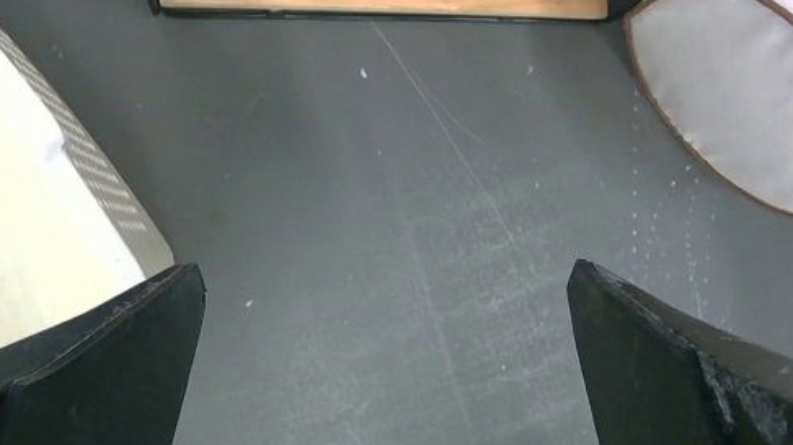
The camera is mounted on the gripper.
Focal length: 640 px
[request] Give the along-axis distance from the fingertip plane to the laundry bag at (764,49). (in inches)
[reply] The laundry bag at (764,49): 7.4 in.
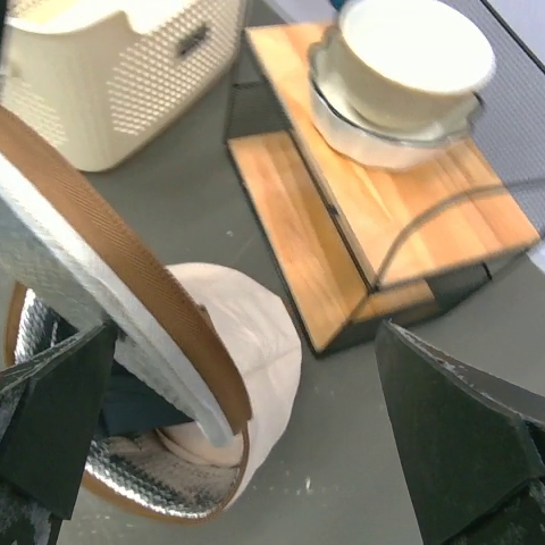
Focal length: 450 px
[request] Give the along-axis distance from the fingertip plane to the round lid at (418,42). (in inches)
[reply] The round lid at (418,42): 10.3 in.
